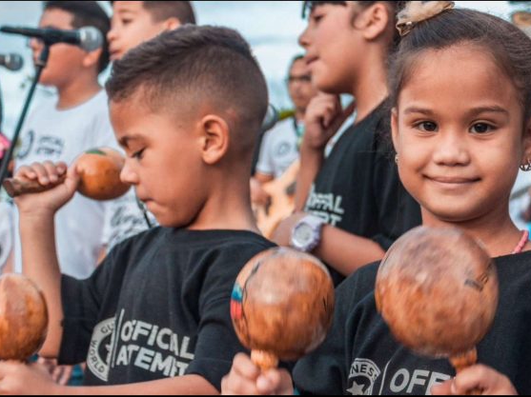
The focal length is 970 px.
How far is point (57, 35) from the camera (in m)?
3.590
